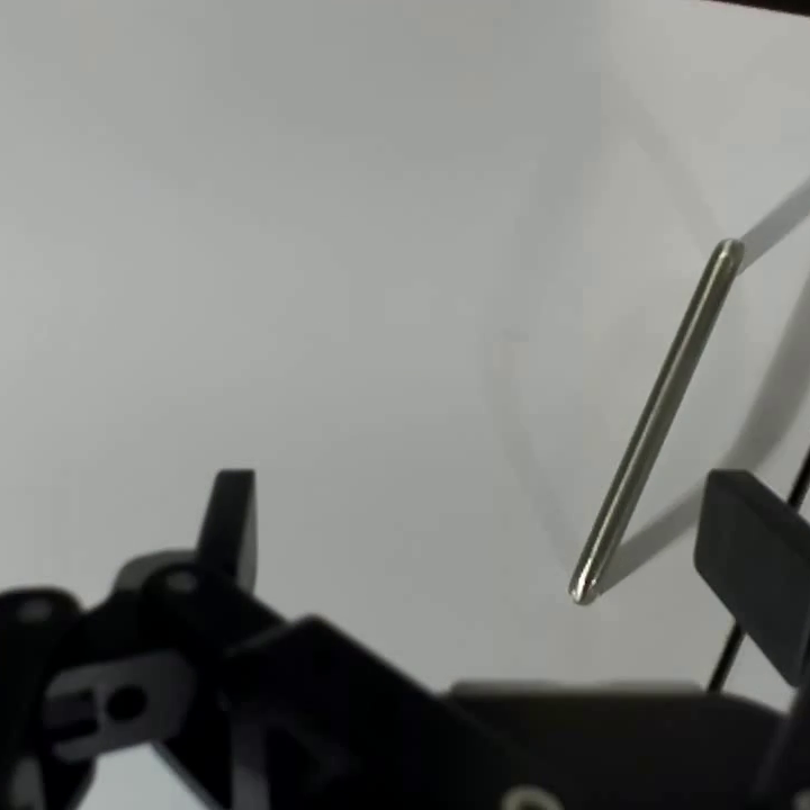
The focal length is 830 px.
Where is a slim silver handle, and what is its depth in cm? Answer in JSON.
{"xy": [725, 262], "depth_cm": 24.0}
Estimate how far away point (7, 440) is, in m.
0.33
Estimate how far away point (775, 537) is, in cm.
13.2
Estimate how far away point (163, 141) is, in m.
0.33
